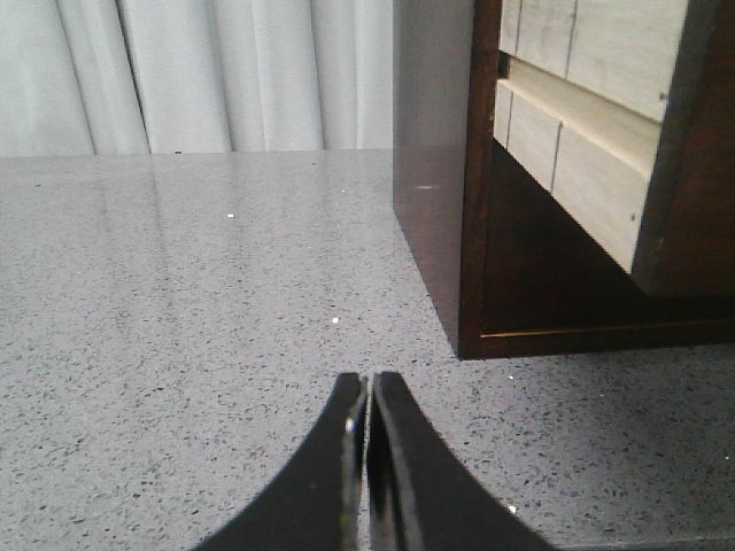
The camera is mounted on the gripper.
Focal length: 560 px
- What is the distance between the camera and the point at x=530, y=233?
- 26.9 centimetres
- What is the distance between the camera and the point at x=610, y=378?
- 27.8 centimetres
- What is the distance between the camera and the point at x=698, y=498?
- 21.0 centimetres
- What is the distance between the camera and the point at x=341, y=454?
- 8.1 centimetres
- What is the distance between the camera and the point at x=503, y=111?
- 23.5 centimetres
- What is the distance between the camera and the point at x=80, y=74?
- 69.7 centimetres
